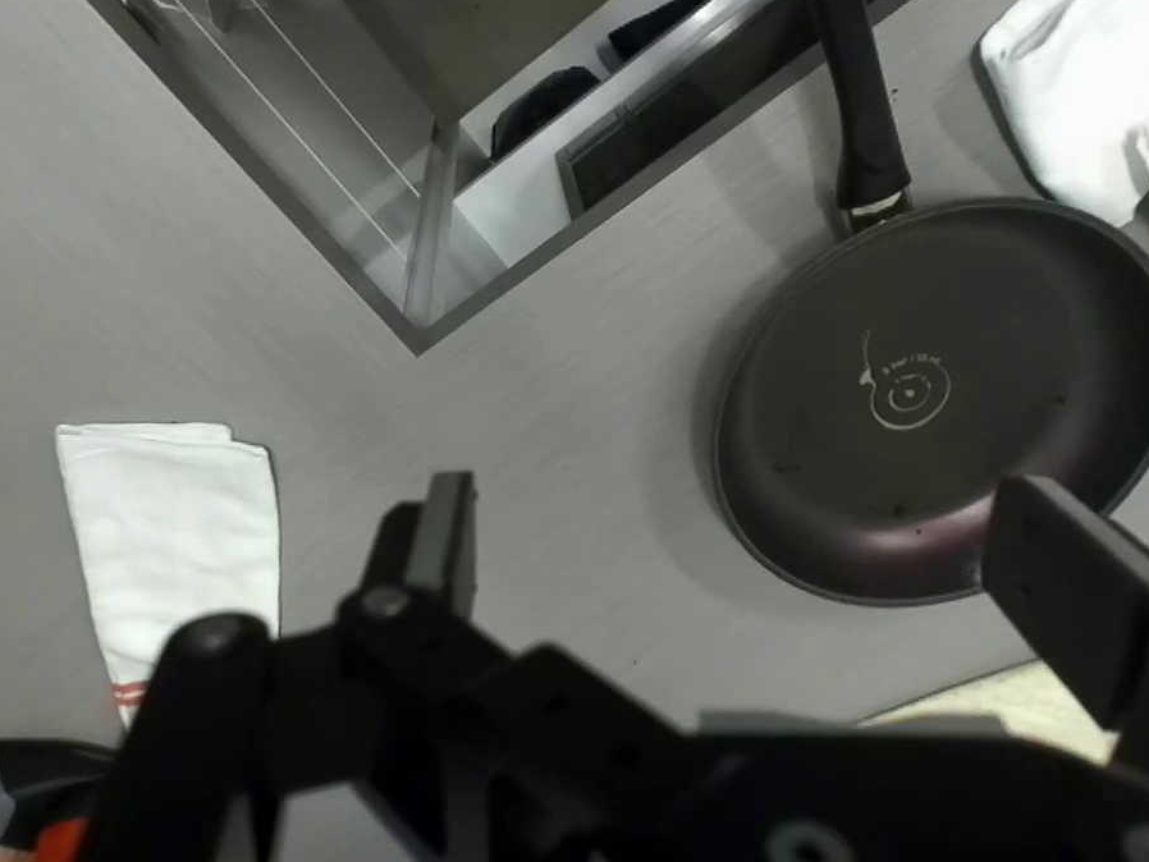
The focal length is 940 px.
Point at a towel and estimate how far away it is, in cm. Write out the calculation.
Position in the image: (172, 489)
Edge pixels: (84, 577), (278, 536)
Size in the image = sqrt((278 - 84)^2 + (577 - 536)^2) = 198 px
Actual size: about 15.8 cm
Distance from the camera = focal length * actual size / size in the image = 940 * 15.8 / 198 = 75.0 cm
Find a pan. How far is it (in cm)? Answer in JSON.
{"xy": [962, 354], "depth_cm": 66.9}
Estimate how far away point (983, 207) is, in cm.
57.4
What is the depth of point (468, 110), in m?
1.517
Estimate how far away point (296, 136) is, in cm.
81.0
